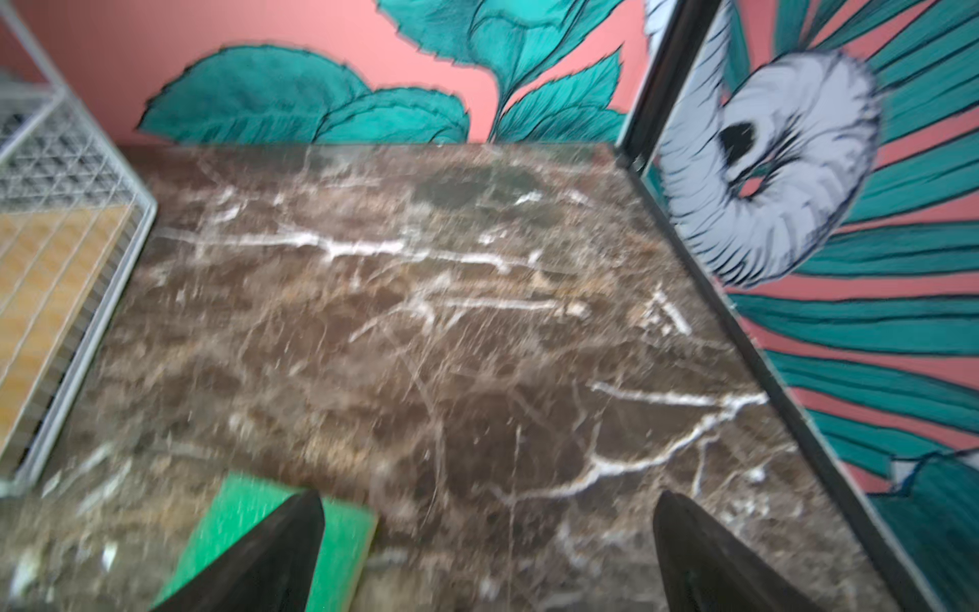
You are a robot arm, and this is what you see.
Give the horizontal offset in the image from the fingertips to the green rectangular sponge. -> Should be 10.3 centimeters to the left.
